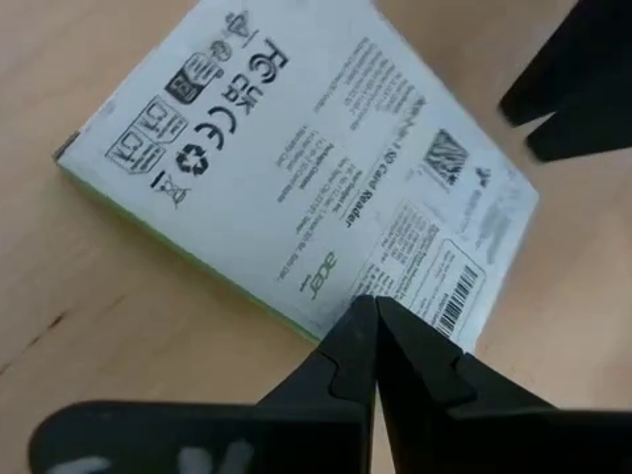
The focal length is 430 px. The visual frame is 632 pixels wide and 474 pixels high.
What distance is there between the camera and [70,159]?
7.9 cm

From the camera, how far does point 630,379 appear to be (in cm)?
19.5

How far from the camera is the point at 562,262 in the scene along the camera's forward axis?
177 mm

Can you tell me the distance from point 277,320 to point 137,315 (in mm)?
35

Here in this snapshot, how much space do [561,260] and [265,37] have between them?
14.9 cm

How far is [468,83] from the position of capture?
0.158 m

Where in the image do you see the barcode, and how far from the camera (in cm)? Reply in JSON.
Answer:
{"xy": [456, 292], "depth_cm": 12.2}

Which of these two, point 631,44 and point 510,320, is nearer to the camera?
point 631,44

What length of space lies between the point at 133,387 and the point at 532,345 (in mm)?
142

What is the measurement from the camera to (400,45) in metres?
0.121

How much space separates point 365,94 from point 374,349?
6.9 cm

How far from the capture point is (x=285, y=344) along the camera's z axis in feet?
0.375

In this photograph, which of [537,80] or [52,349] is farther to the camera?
[537,80]

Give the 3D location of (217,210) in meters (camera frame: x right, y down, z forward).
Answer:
(-0.021, -0.006, 0.092)

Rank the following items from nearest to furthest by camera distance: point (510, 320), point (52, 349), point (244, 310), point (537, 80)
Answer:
point (52, 349) → point (244, 310) → point (537, 80) → point (510, 320)

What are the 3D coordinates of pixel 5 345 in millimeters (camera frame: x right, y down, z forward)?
(-62, 22, 85)

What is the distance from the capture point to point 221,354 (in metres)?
0.106

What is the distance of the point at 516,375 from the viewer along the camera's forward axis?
0.157 meters
